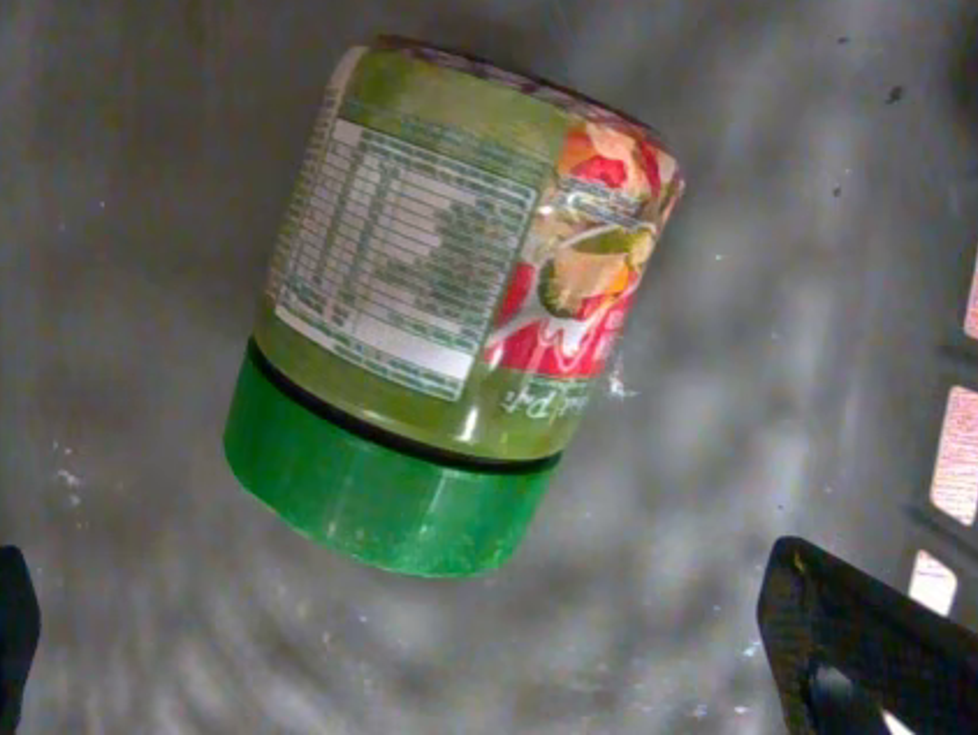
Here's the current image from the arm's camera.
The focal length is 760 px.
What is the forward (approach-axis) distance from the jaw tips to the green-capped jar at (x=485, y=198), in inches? 1.6 in
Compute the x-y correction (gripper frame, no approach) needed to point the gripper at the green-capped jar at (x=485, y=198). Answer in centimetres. Right 1.3 cm / up 3.8 cm
